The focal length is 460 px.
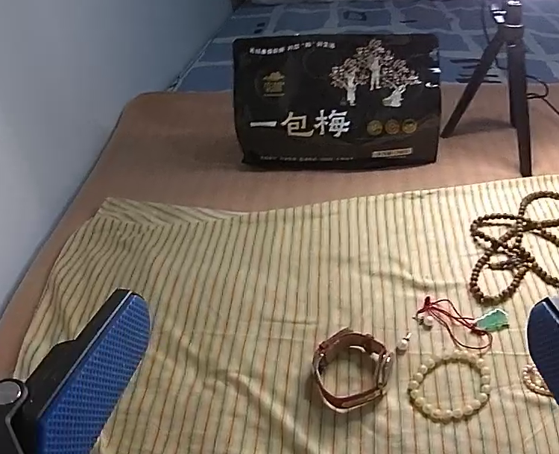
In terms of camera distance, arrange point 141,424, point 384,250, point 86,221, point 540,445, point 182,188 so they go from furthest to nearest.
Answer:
point 182,188 → point 86,221 → point 384,250 → point 141,424 → point 540,445

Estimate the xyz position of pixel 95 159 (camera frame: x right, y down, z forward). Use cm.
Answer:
(-26.0, -8.7, 60.6)

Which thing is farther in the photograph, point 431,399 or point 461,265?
point 461,265

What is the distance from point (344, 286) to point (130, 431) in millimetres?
217

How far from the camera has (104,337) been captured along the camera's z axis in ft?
0.308

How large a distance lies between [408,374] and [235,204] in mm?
264

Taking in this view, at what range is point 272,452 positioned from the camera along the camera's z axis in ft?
0.964

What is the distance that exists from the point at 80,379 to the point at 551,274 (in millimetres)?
399

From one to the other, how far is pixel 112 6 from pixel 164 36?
0.200 m

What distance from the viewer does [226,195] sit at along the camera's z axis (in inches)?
20.11

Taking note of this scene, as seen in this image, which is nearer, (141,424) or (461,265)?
(141,424)

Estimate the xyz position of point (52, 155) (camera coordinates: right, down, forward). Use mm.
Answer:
(-279, -78, 508)

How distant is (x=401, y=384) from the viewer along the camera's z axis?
0.319 meters

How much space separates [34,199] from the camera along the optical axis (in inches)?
18.79

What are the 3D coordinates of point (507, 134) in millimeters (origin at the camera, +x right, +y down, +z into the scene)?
(302, -118, 549)

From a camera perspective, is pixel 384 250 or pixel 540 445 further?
pixel 384 250

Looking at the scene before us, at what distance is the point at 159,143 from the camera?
0.613 metres

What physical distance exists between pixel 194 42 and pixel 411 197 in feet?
2.262

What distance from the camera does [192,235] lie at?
465mm

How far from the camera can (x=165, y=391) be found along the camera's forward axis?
1.102 feet

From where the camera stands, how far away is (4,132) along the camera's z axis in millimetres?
416

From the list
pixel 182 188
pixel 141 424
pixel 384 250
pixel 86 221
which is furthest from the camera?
pixel 182 188

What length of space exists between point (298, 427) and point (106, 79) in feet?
1.762
